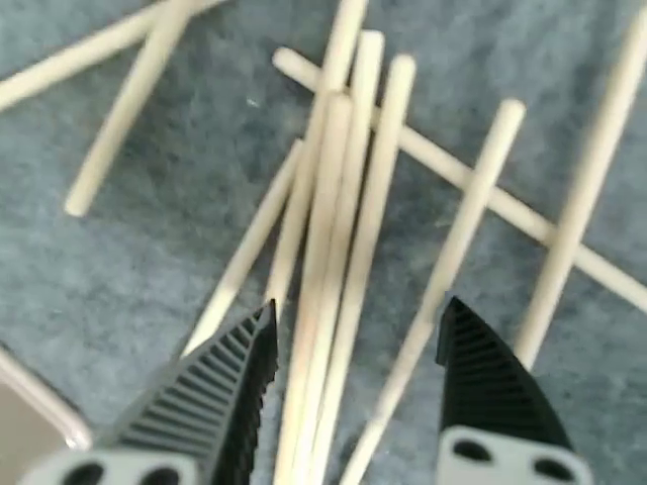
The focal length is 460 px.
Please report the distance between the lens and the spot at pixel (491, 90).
The spot at pixel (491, 90) sits about 4.0 inches away.
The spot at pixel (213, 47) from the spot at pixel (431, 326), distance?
It's about 3.7 inches.
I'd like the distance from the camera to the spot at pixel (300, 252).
Estimated at 5.0 inches.
